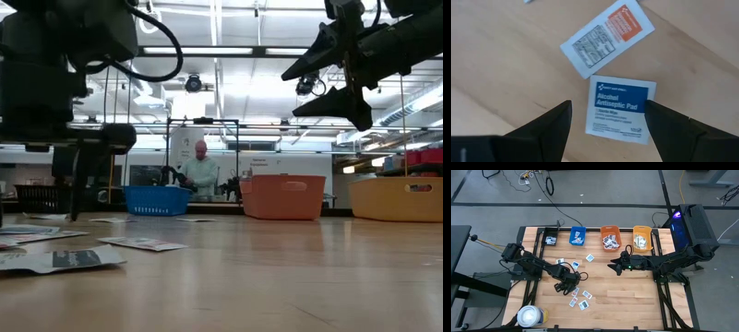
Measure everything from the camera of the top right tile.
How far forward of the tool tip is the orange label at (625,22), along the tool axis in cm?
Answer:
1.7cm
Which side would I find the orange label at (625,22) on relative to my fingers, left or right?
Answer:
right
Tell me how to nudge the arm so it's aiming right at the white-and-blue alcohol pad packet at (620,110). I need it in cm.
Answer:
right 0.9cm / down 0.5cm
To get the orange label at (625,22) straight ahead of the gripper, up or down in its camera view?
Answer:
up
